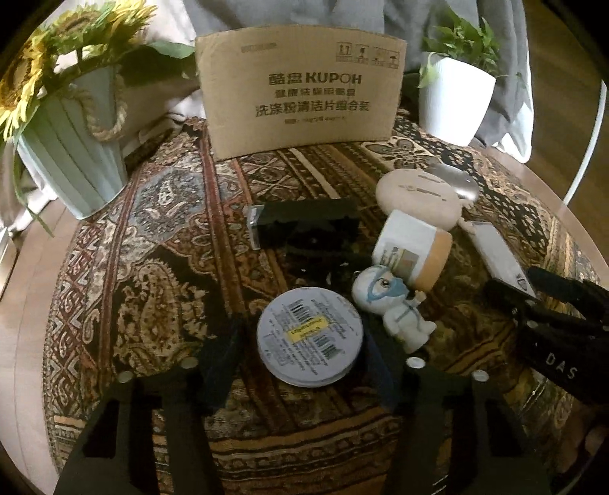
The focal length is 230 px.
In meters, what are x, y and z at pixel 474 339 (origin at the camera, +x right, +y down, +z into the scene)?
(0.104, 0.049, 0.107)

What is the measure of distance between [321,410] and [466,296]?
11.6 centimetres

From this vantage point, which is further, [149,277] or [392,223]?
[149,277]

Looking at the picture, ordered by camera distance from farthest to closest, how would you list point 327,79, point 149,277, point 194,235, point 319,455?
point 327,79, point 194,235, point 149,277, point 319,455

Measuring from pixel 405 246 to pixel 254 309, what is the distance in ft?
0.292

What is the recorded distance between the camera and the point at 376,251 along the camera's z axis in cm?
12.2

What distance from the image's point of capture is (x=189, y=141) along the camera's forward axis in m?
0.284

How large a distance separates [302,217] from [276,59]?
0.550 ft

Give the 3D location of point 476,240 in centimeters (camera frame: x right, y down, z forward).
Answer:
(14.0, -1.5, 15.0)

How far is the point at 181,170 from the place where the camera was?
0.233m

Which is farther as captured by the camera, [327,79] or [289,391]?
[327,79]

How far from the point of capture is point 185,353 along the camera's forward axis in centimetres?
10.9

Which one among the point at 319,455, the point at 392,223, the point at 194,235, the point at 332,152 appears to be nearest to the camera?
the point at 319,455

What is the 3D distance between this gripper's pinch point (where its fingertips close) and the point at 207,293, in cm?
5.9

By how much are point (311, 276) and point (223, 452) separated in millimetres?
108

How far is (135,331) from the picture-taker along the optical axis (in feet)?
0.374

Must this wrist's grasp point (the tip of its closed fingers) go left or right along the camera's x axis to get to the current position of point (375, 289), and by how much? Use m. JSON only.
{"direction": "right", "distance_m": 0.036}

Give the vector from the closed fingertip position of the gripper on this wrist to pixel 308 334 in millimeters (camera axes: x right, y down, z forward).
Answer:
(3, -1, -31)

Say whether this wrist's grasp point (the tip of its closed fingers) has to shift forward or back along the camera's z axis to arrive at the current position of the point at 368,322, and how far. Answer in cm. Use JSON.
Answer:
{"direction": "back", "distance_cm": 2.7}

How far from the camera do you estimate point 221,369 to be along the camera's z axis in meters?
0.073

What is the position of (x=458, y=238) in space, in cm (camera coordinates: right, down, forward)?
(12.9, -1.6, 16.3)

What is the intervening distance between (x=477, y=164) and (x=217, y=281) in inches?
14.77

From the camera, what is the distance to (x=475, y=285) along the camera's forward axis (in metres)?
0.133

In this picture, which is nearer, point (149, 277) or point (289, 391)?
point (289, 391)

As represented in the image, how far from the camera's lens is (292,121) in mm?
223

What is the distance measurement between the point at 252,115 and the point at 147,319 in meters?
0.209

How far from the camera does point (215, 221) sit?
0.574ft
